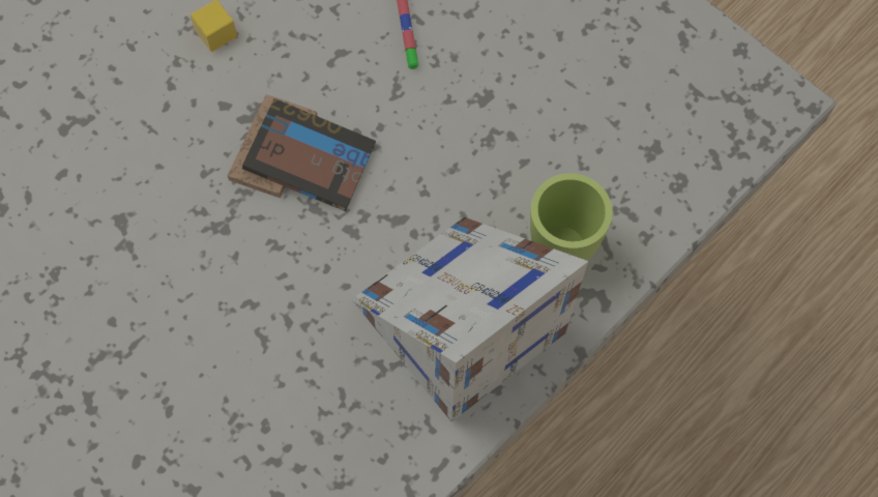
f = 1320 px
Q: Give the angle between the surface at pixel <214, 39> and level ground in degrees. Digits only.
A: 90
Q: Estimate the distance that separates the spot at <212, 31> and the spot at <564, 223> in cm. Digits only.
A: 27.0
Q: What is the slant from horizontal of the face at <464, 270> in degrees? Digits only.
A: 51
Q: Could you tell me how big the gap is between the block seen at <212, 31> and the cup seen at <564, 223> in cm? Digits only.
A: 24.7
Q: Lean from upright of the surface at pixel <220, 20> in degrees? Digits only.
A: 89
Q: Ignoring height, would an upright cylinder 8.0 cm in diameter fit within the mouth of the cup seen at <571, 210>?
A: Nope.
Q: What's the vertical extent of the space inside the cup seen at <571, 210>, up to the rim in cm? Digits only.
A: 5.9
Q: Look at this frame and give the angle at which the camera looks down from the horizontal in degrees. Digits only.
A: 68
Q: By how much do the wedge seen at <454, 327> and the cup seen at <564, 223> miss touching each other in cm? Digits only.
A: 1.0
